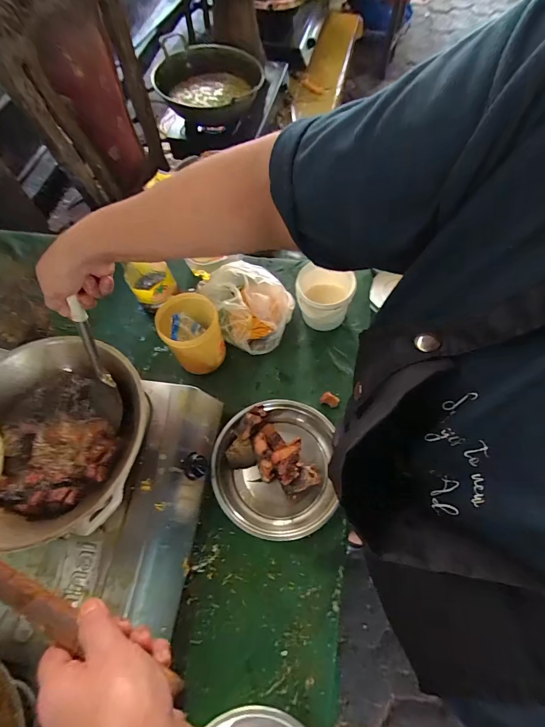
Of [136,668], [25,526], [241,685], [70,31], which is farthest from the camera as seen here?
[70,31]

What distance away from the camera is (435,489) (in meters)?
0.213

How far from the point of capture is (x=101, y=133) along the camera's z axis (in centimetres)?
98.5

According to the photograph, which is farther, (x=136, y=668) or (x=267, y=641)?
(x=267, y=641)

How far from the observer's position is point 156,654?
24.8cm

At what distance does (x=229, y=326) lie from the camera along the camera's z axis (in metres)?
0.795

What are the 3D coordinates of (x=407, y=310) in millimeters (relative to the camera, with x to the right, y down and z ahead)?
(92, -36, 231)

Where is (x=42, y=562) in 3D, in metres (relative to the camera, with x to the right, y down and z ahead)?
(-0.352, 0.304, 0.521)

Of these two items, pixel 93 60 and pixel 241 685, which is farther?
pixel 93 60

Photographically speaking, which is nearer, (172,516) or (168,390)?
(172,516)

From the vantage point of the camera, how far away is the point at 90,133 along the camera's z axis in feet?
3.066

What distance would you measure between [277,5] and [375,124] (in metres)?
2.043

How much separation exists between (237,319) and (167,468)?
0.372 m

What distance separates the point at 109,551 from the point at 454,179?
2.102 ft

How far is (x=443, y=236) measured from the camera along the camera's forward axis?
19.9 centimetres

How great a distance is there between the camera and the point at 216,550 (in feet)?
2.032

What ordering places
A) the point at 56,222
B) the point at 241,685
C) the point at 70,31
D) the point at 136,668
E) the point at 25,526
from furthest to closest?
the point at 56,222, the point at 70,31, the point at 241,685, the point at 25,526, the point at 136,668

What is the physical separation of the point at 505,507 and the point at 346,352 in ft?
2.099

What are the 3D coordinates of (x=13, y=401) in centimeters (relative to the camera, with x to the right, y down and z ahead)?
(-43.7, 6.4, 57.5)

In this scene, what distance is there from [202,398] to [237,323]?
8.35 inches

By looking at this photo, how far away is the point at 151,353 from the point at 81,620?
633mm

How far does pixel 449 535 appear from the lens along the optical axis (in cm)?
17.6

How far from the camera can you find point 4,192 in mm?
1214
